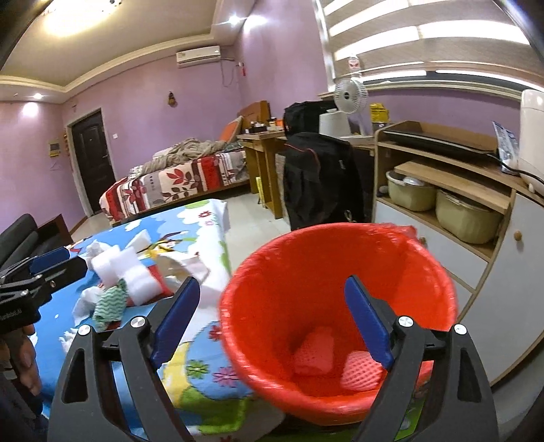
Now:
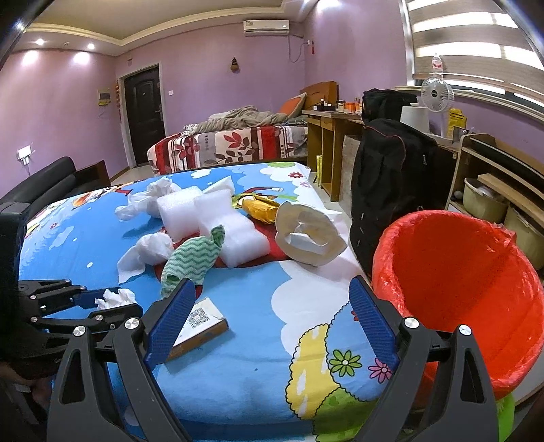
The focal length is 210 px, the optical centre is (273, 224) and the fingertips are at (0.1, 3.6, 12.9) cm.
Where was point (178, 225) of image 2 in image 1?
[105, 279]
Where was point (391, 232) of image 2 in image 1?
[246, 262]
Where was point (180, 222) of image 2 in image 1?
[105, 276]
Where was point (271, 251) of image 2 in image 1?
[163, 291]
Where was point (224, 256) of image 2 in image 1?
[132, 298]
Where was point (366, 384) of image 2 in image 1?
[210, 385]
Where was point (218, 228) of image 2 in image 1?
[121, 280]
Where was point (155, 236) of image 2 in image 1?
[89, 289]
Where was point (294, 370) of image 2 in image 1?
[166, 372]
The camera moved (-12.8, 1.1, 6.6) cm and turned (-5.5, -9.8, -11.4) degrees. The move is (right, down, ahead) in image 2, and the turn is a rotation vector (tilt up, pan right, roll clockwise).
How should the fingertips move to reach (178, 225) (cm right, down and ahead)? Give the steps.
Match in image 1: (105, 279)
Lens distortion: too large to triangulate
Depth ≈ 26.8 cm
Right of the camera ≈ -13.0 cm
Down from the camera ≈ 0.1 cm
From the fingertips = (right, down, depth) − fingertips = (-13.0, 0.1, 26.8) − (0.1, 3.6, 12.9) = (-13.1, -3.5, 13.9) cm
Between the fingers? no
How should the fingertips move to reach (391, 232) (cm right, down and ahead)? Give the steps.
Match in image 1: (246, 262)
Lens distortion: too large to triangulate
Depth ≈ 21.4 cm
Right of the camera ≈ 13.6 cm
Down from the camera ≈ 0.8 cm
From the fingertips = (right, down, depth) − fingertips = (13.6, 0.8, 21.4) − (0.1, 3.6, 12.9) = (13.5, -2.8, 8.5) cm
Between the fingers? no
